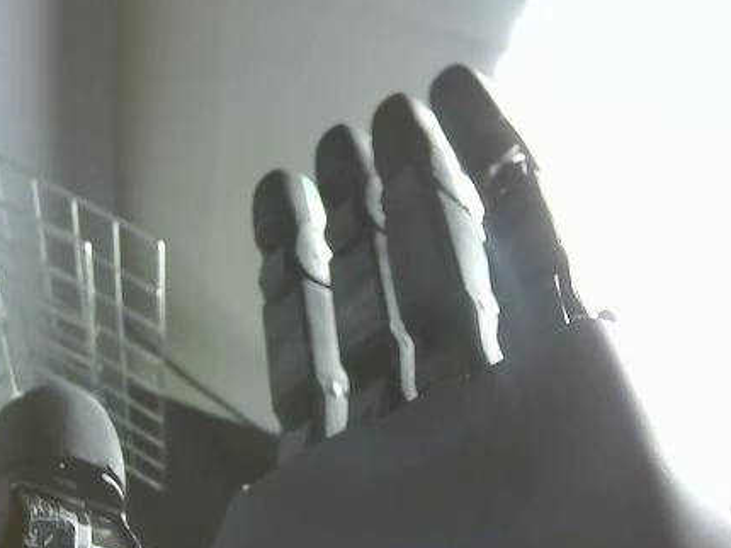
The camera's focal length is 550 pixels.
In this image, the depth of the surface at (466, 519) is roughly 6.6 cm.
Of the surface at (26, 55) and the surface at (645, 307), the camera is farther from the surface at (645, 307).
Relative to the camera, the surface at (306, 126) is deeper than the surface at (24, 91) by 7.6 cm.
